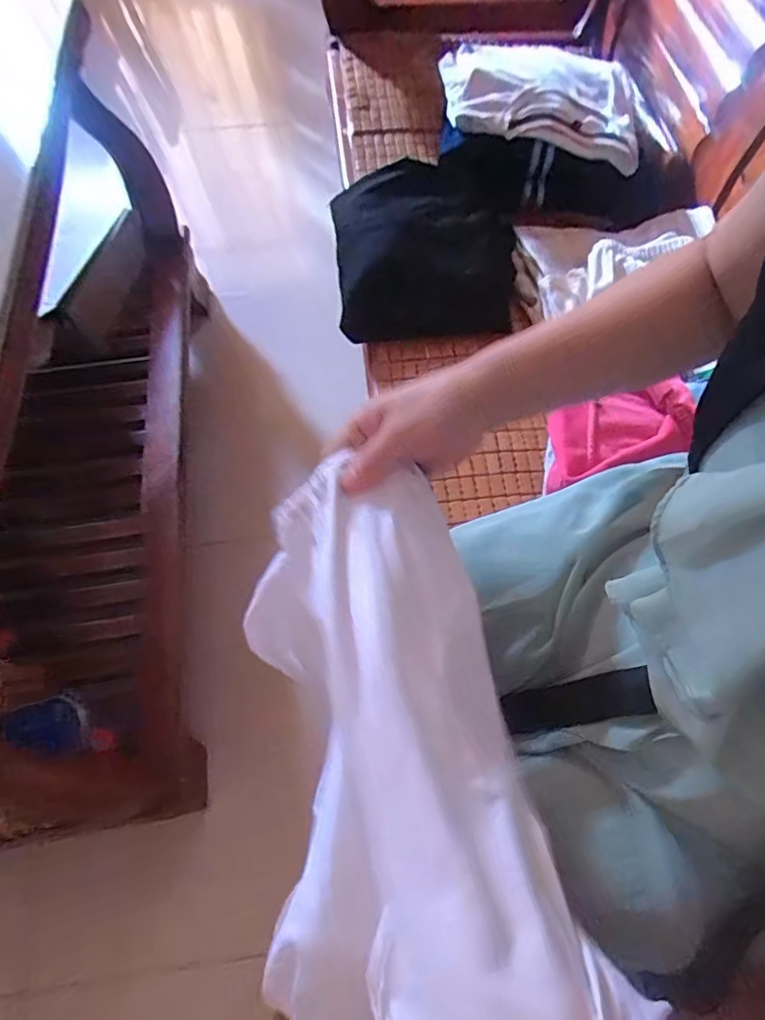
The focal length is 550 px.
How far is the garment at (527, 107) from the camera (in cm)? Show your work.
Edge pixels: (439, 72), (636, 125)
Real size ≈ 28.7 cm
Size in pixels = √((636 - 439)² + (125 - 72)²) = 204 px
Depth = focal length × real size / size in pixels = 550 × 28.7 / 204 = 77.4 cm
